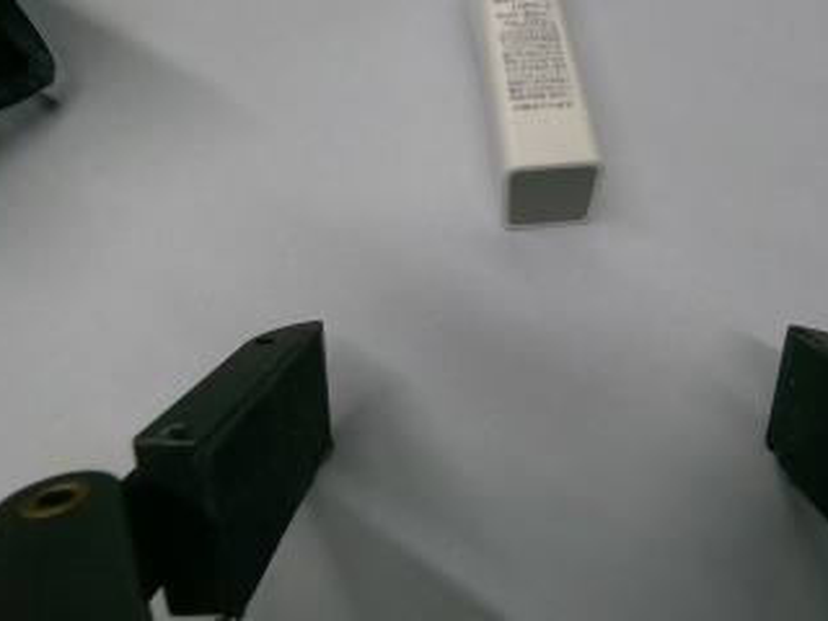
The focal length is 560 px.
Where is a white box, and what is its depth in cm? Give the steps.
Pixel: (534, 89)
Edge pixels: (494, 116), (583, 100)
Span in pixels = sqrt((583 - 494)^2 + (116 - 100)^2) = 90 px
Real span: about 1.8 cm
Depth = focal length * real span / span in pixels = 560 * 1.8 / 90 = 11.2 cm
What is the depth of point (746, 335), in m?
0.110
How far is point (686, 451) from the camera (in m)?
0.099
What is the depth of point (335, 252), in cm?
12.0
